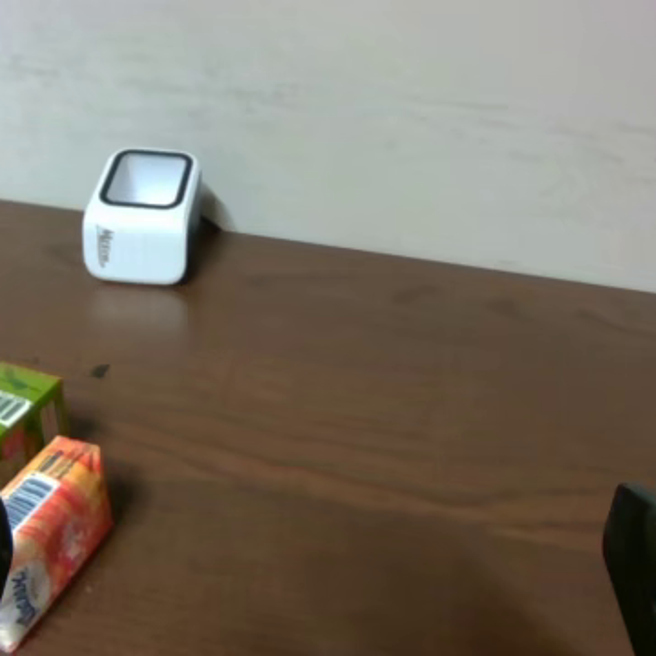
Prompt: Would the camera flash's light be stronger by the time it reached the white scanner than at the orange plastic-wrapped packet at column 55, row 498?
(A) no
(B) yes
Response: (A)

Prompt: Would the lens need a shorter focus distance for the orange plastic-wrapped packet at column 55, row 498 than for the white scanner?
(A) no
(B) yes
Response: (B)

Prompt: Which way should the gripper drift, right or left, to bump into the orange plastic-wrapped packet at column 55, row 498?
(A) right
(B) left
Response: (B)

Prompt: If you swept your gaze across the photo from one side edge to the other, which edge, right or left, should you start from to reach the white scanner as late as possible?
(A) right
(B) left
Response: (A)

